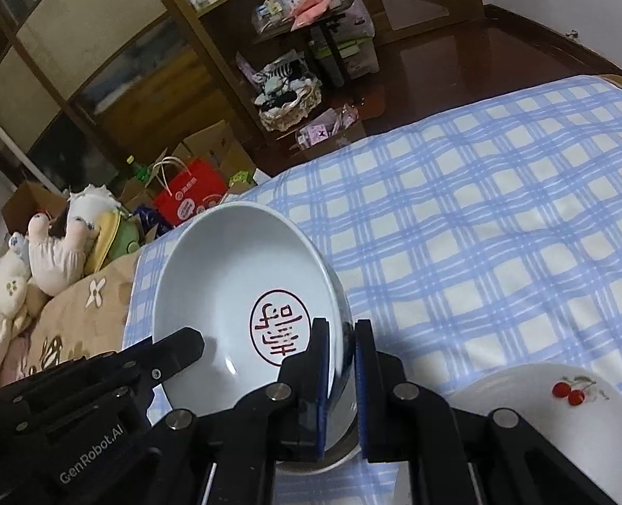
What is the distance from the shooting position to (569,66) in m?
0.955

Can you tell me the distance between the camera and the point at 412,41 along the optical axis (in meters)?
1.553

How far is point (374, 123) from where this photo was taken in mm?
1205

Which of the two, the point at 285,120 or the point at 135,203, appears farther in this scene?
the point at 285,120

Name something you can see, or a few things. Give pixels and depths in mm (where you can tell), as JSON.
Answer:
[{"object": "cloth", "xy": [525, 222], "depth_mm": 272}, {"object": "cherry plate", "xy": [551, 416], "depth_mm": 167}, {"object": "plush toys", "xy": [48, 255]}, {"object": "bowl", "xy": [242, 296], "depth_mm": 173}]

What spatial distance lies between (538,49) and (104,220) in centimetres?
205.7

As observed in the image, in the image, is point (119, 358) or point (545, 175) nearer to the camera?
point (119, 358)

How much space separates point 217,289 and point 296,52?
4.938ft

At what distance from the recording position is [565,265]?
8.68 inches

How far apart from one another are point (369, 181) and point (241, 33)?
1.246 meters

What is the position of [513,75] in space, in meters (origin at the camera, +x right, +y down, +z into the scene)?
(0.889, -0.801, 1.073)

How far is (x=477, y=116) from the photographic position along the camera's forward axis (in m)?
0.362

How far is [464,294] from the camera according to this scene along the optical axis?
10.46 inches

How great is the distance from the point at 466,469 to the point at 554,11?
72.72 inches

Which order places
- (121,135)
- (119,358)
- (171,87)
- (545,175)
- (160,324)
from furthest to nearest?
(121,135) > (171,87) > (545,175) > (160,324) > (119,358)

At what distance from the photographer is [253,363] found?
0.168 metres

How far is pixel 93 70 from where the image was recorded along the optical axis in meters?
0.979

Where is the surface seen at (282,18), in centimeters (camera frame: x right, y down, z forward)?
(-12.7, -87.3, 97.3)
